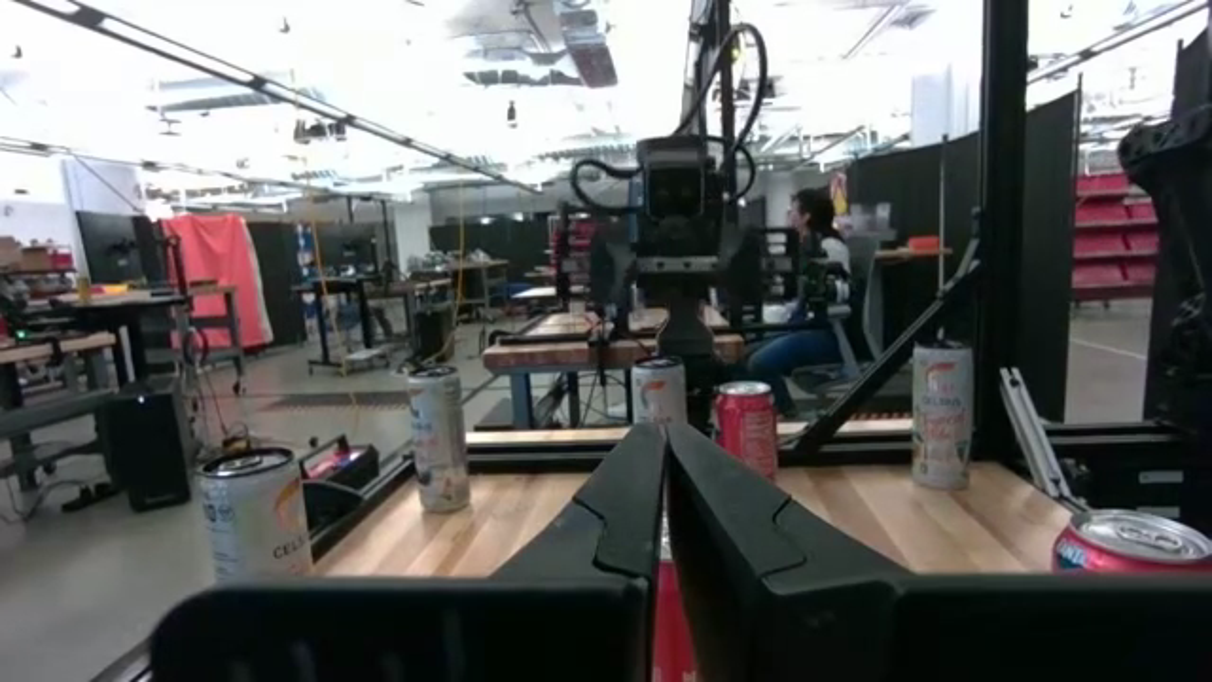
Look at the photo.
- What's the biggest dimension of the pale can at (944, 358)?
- About 15.7 cm
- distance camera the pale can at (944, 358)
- About 63.2 cm
